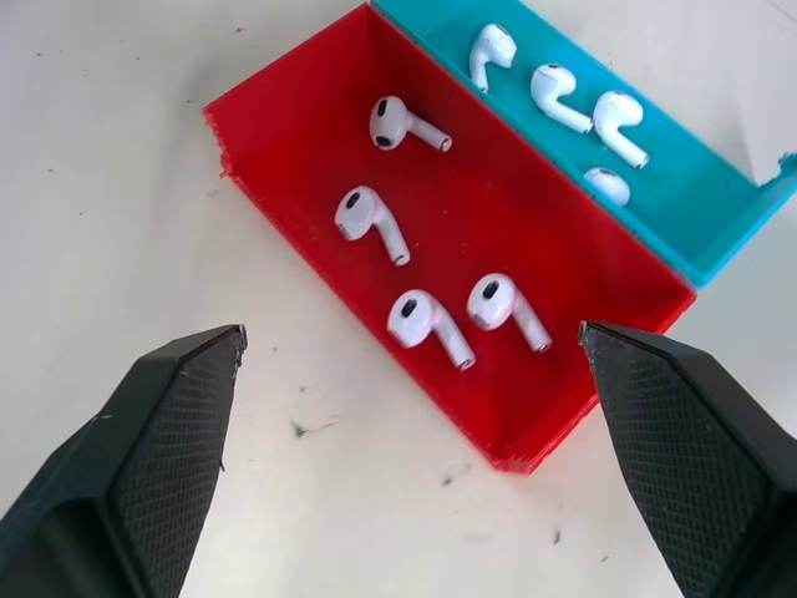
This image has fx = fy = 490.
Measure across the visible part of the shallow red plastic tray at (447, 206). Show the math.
Physical size ≈ 10.7 cm
Edges: (351, 309), (516, 134)
Size in pixels = √((516 − 351)² + (309 − 134)²) = 241 px
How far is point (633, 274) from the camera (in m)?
0.211
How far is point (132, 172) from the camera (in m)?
0.249
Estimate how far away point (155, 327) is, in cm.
22.1
